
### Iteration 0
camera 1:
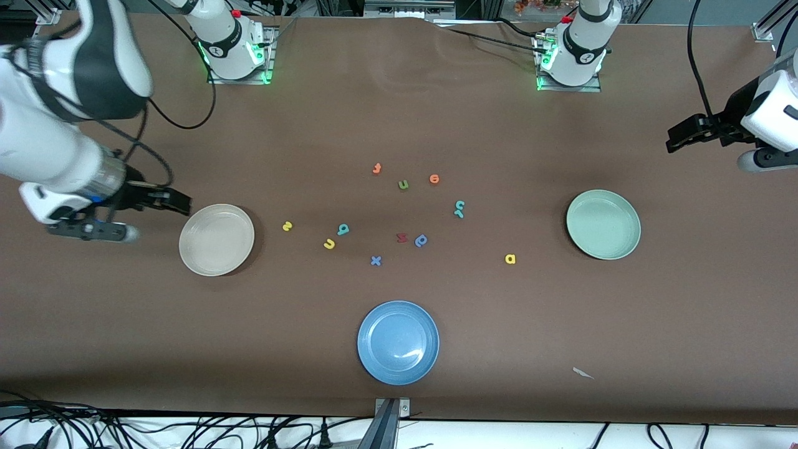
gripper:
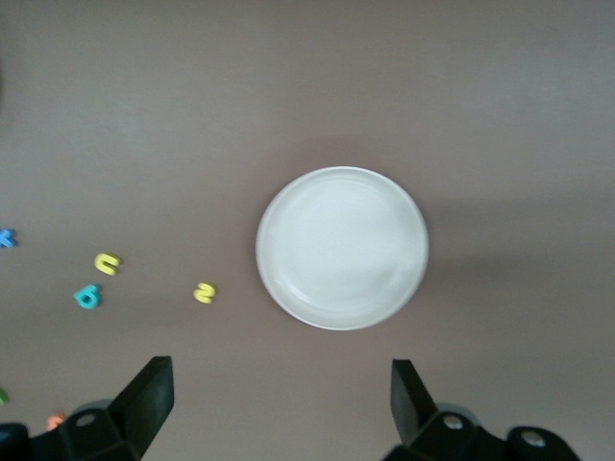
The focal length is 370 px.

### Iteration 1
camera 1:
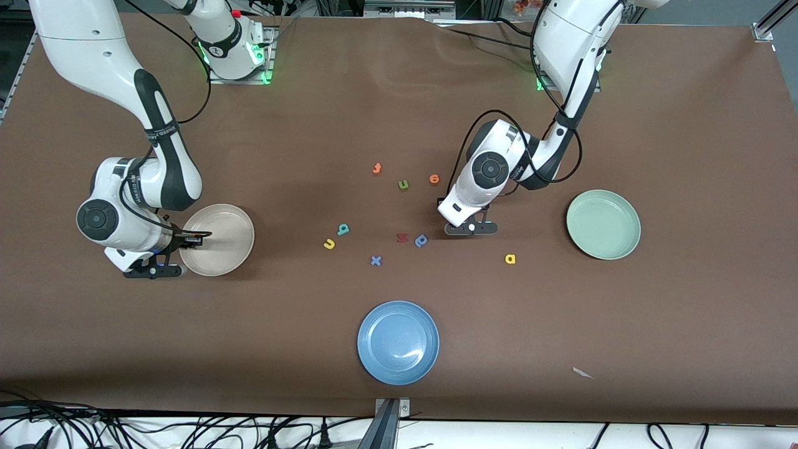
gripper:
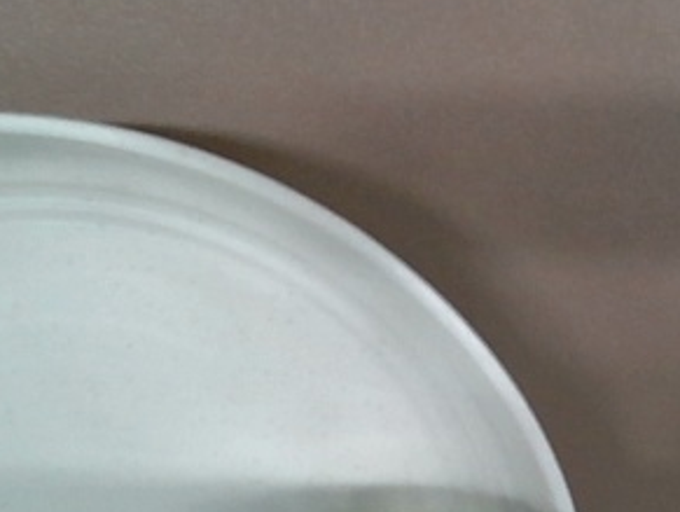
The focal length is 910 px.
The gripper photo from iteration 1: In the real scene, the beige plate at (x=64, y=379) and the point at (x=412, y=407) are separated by 66 millimetres, point to point.
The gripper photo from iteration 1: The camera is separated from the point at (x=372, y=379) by 171 millimetres.
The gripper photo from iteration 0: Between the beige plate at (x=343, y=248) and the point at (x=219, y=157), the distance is 185 millimetres.
